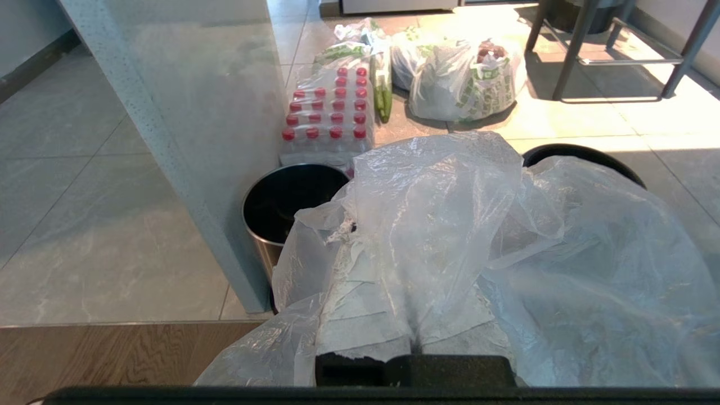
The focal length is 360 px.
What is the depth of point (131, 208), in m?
1.059
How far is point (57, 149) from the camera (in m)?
1.281
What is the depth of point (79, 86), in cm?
159.7
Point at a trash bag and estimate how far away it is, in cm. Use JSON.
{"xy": [468, 82], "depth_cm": 116.7}
